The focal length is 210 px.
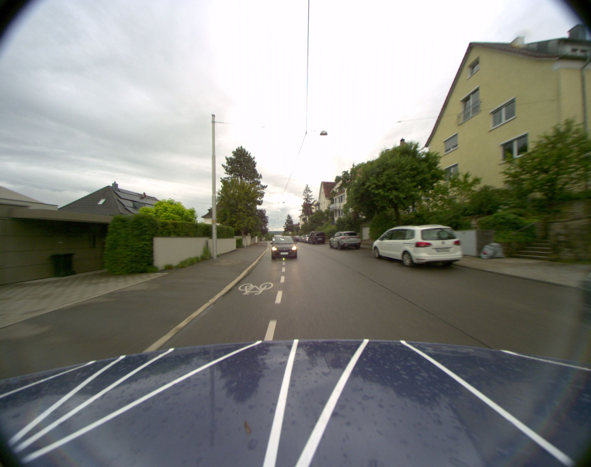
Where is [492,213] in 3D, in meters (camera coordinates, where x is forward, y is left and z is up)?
(11.33, -10.71, 1.23)

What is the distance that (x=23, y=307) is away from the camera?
15.4 ft

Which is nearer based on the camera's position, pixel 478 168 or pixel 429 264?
pixel 429 264

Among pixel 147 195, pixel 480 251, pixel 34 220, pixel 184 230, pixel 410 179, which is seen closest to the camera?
pixel 34 220

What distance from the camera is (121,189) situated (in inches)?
1261

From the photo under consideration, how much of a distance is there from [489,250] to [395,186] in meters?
9.13

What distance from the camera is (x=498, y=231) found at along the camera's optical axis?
1018 cm

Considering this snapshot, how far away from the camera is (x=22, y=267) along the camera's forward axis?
23.8 ft

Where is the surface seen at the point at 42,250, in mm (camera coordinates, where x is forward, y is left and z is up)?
(7798, 9535, -539)

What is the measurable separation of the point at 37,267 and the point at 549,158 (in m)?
23.0

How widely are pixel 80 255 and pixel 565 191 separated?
76.0 feet

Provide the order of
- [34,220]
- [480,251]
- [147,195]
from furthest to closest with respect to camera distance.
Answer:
[147,195], [480,251], [34,220]

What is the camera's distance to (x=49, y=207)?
1968 centimetres

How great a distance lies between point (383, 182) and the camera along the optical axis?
16.5 meters

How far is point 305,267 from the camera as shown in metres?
10.1

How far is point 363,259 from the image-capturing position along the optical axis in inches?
454

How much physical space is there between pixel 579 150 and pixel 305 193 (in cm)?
5412

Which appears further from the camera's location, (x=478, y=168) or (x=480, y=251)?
(x=478, y=168)

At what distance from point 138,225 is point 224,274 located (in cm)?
377

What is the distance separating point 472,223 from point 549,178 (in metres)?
3.52

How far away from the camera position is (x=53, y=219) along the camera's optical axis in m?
7.19

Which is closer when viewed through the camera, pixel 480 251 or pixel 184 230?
pixel 480 251

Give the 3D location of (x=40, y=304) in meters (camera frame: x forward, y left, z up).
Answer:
(4.85, 6.00, -1.61)
